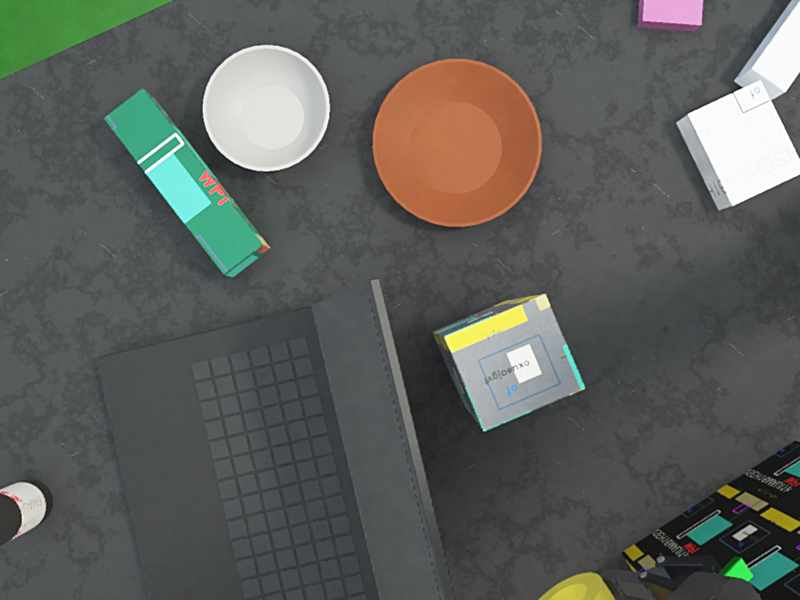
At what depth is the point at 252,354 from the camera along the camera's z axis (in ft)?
2.286

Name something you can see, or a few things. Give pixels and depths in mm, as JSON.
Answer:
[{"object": "box", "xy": [739, 145], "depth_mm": 683}]

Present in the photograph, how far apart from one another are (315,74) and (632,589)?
501mm

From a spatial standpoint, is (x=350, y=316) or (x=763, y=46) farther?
(x=763, y=46)

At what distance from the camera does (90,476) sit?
2.319ft

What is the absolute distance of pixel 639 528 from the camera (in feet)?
2.312

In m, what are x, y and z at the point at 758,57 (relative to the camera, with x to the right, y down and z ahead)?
(0.332, -0.225, 0.684)

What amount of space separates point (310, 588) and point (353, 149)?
41.9cm

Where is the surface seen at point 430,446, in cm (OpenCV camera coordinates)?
(2.9, 14.0, 70.7)

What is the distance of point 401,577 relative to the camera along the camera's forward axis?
0.601m

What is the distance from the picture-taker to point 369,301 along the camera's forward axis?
524mm

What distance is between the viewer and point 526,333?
51.7cm

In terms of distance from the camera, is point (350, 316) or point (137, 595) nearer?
point (350, 316)

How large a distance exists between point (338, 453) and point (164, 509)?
6.77 inches

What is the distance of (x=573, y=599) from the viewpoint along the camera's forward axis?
0.478m

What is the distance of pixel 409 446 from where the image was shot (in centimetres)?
51.3

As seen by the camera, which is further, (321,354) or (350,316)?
(321,354)

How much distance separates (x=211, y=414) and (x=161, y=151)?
0.248m
